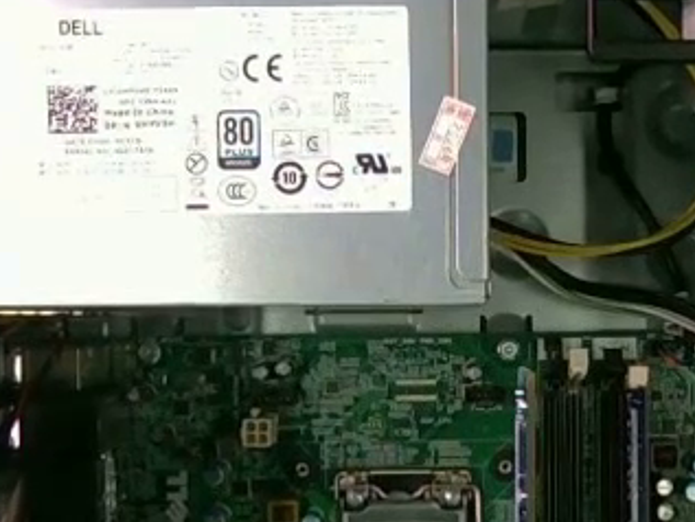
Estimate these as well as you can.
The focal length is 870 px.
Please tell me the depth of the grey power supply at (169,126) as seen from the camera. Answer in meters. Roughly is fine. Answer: Roughly 0.19 meters.
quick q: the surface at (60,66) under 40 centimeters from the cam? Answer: yes
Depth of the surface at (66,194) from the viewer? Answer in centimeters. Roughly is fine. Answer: It's roughly 19 centimeters from the lens.
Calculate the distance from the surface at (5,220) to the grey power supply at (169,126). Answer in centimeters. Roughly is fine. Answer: Looks like 4 centimeters.
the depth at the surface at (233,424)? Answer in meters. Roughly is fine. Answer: I'd estimate 0.33 meters.
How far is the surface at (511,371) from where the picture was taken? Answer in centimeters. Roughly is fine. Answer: It's 31 centimeters away.
